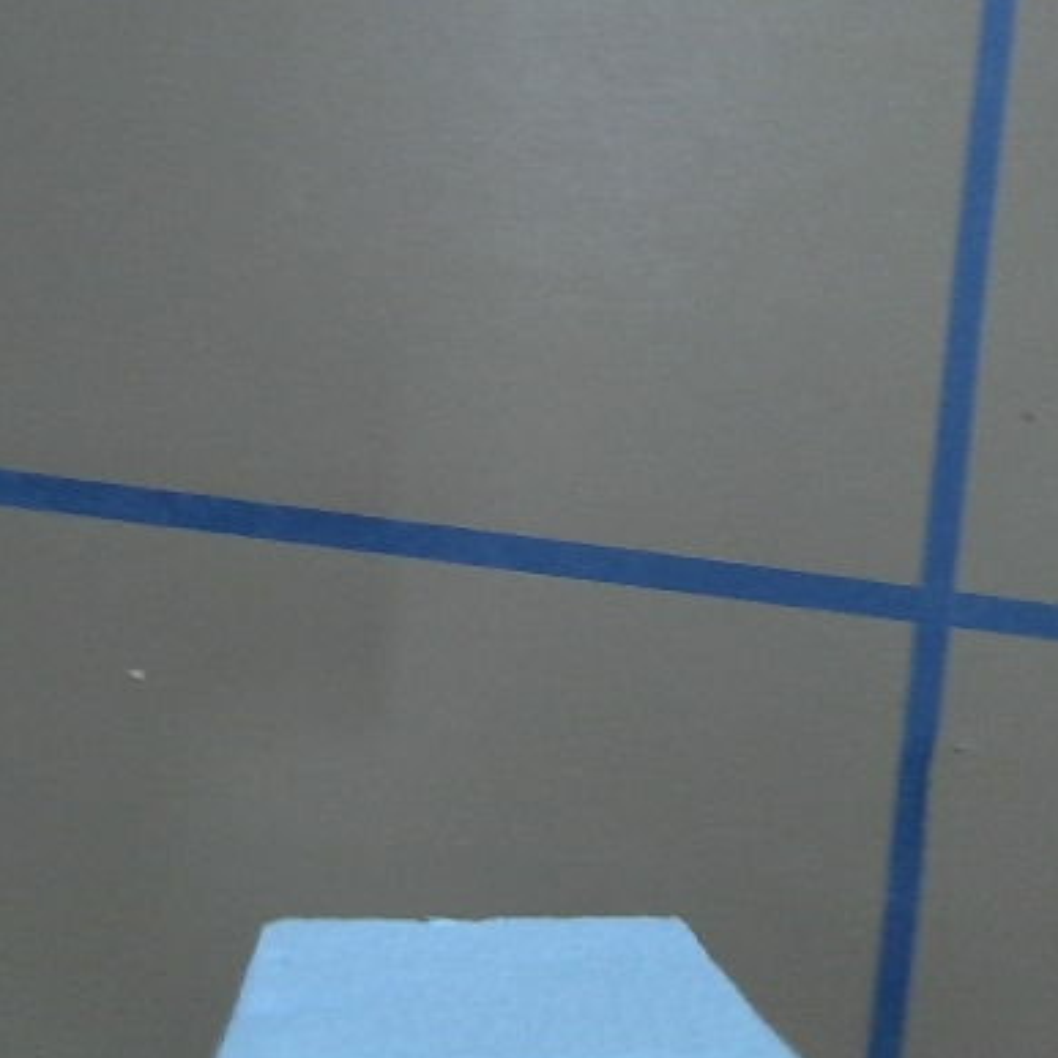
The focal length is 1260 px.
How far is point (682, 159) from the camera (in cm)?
35.9
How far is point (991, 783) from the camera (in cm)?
34.7
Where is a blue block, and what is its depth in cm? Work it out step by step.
Pixel: (381, 1034)
Opposite edges: (228, 1034), (775, 1034)
Size in the image = 775 - 228 = 547 px
True size ≈ 5.9 cm
Distance = focal length * true size / size in the image = 1260 * 5.9 / 547 = 13.6 cm
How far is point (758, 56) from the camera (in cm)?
36.3
